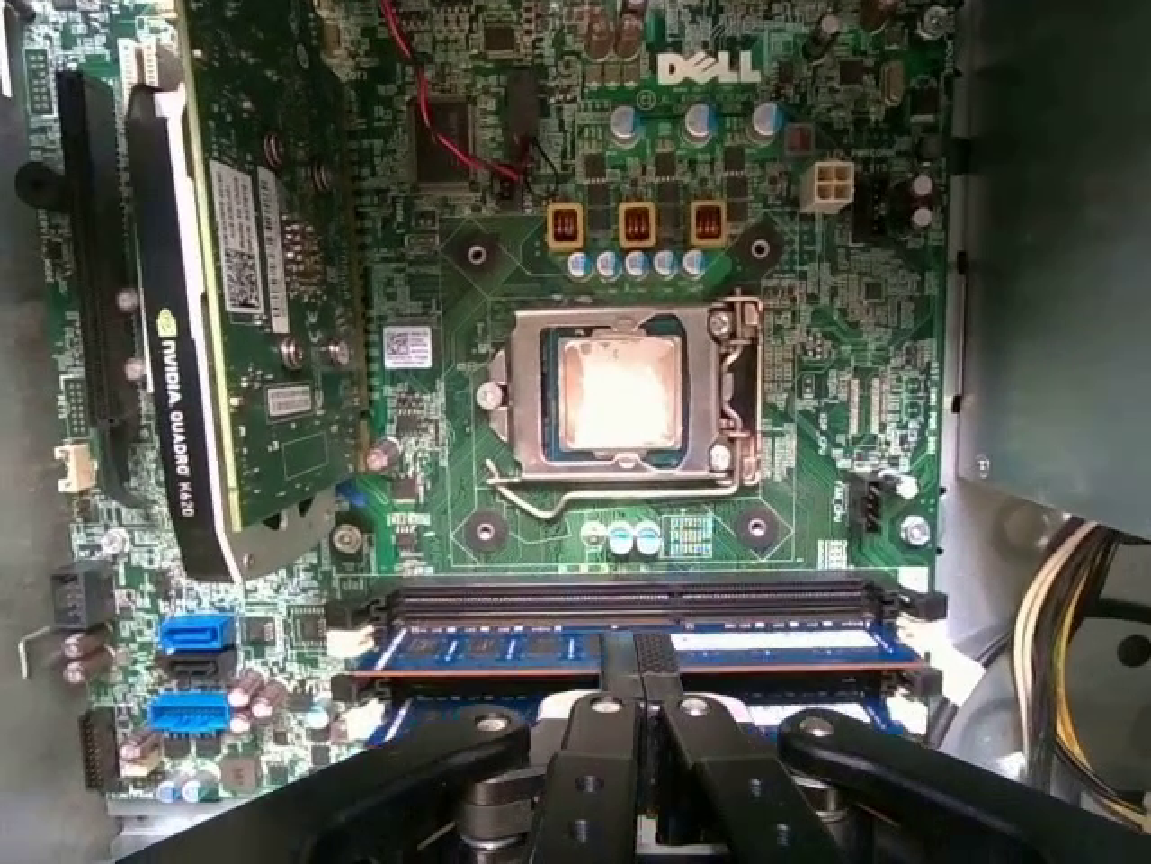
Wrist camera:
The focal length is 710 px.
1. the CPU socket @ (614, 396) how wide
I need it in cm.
4.6 cm.
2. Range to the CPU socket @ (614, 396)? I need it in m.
0.188 m.
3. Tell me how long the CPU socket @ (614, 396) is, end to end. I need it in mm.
75 mm.
